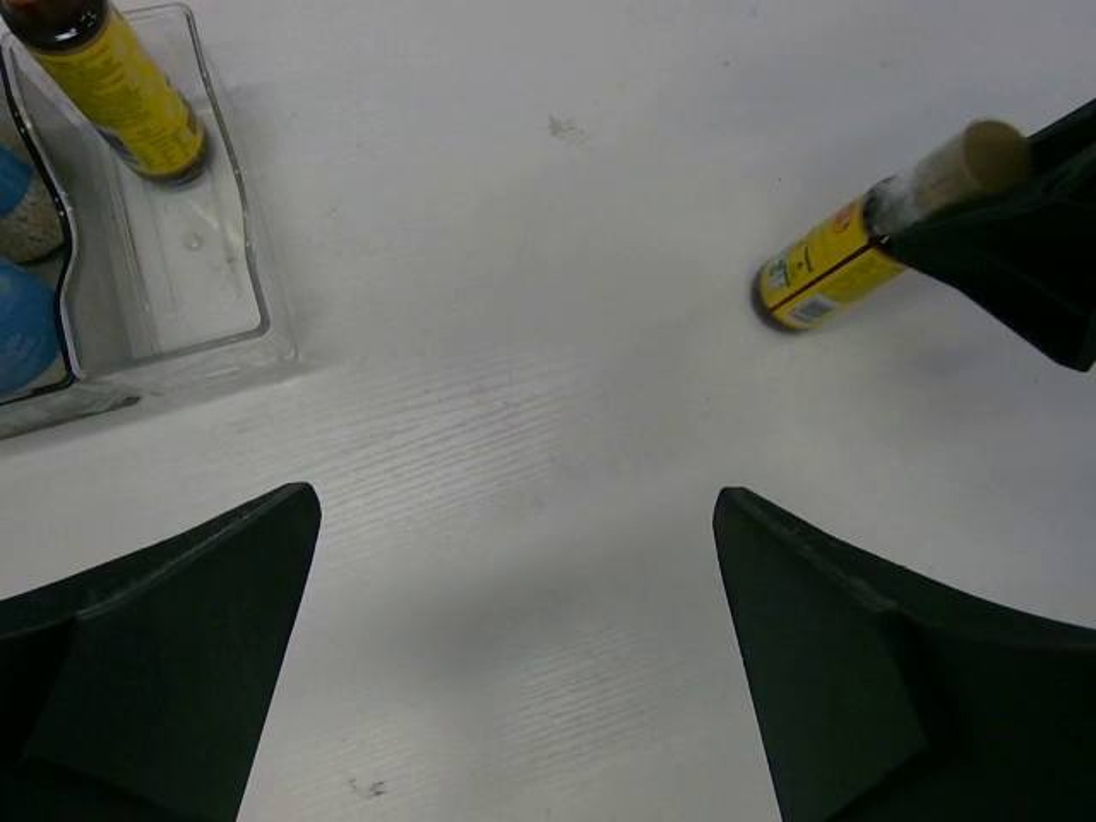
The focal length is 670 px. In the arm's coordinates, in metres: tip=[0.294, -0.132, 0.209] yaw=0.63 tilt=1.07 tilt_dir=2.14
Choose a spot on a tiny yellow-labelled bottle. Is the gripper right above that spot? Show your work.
Tiny yellow-labelled bottle: pixel (81, 41)
Spot straight below the gripper: (490, 525)
Gap right in the image ≈ -0.159 m
Gap up in the image ≈ 0.175 m
Image right, in the arm's axes = (cos(yaw), sin(yaw)) = (cos(0.63), sin(0.63)) = (0.808, 0.589)
Image up, in the arm's axes = (-sin(yaw), cos(yaw)) = (-0.589, 0.808)
Move = gap right × image right + gap up × image up = -0.159 × (0.808, 0.589) + 0.175 × (-0.589, 0.808) = (-0.232, 0.048) m
Goal = tip + move = (0.294, -0.132) + (-0.232, 0.048) = (0.062, -0.084) m
Length of the move = √((-0.232)² + 0.048²) = 0.237 m
Lined up (within 0.02 m)? 0.237 ≥ 0.02, so no
